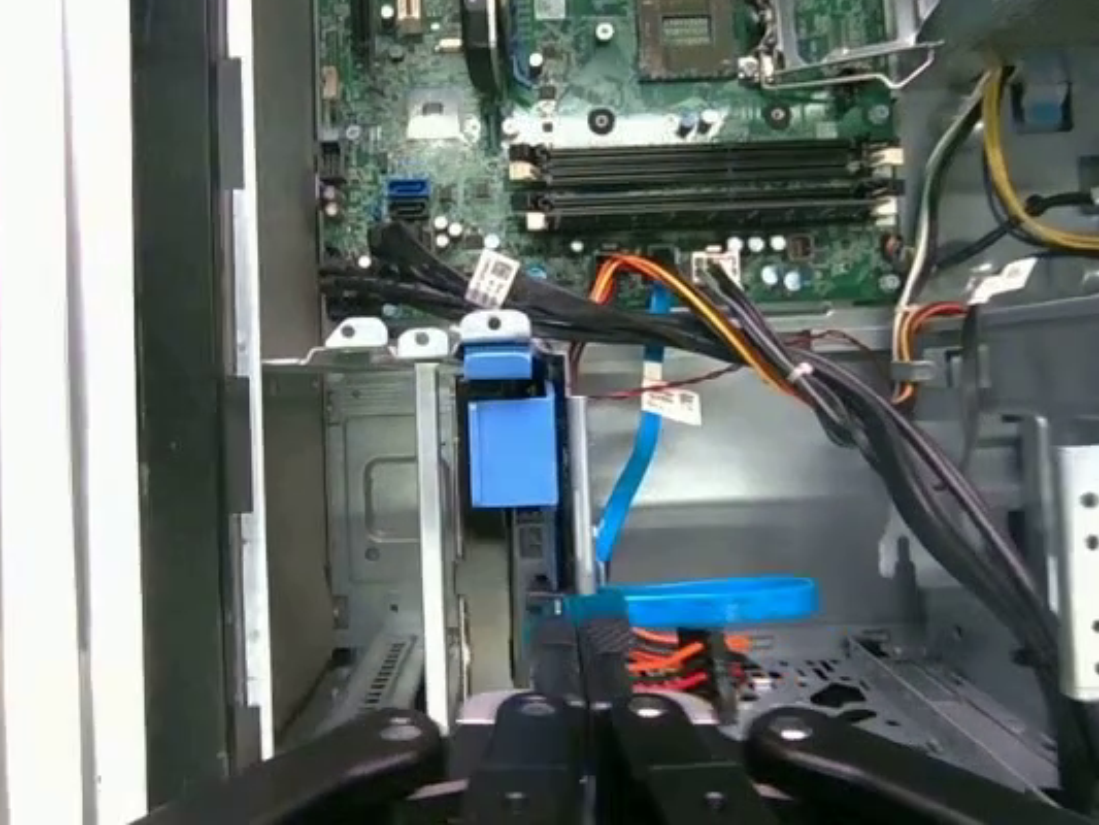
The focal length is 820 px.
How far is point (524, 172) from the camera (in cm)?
33.0
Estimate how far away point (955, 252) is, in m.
0.352
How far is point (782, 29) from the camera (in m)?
0.345
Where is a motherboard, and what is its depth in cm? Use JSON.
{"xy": [555, 40], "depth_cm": 35.0}
